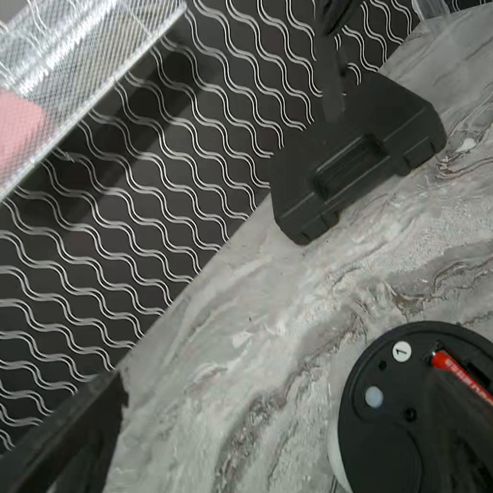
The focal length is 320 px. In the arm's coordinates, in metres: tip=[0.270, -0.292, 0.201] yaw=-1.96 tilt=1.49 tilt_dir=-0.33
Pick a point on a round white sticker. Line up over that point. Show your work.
Round white sticker: pixel (400, 348)
Spot straight below the gripper: below the image
Offset right in the image ≈ 0.005 m
Offset up in the image ≈ 0.088 m
Image right, in the arm's axes = (cos(yaw), sin(yaw)) = (cos(-1.96), sin(-1.96)) = (-0.379, -0.925)
Image up, in the arm's axes = (-sin(yaw), cos(yaw)) = (0.925, -0.379)
Move = offset right · image right + offset up · image up = 0.005 · (-0.379, -0.925) + 0.088 · (0.925, -0.379) = (0.080, -0.038) m
Target = tip + move = (0.270, -0.292) + (0.080, -0.038) = (0.350, -0.330) m
Distance to move = √(0.080² + (-0.038)²) = 0.089 m
Lined up to begin with (within 0.02 m)? 0.089 ≥ 0.02, so no
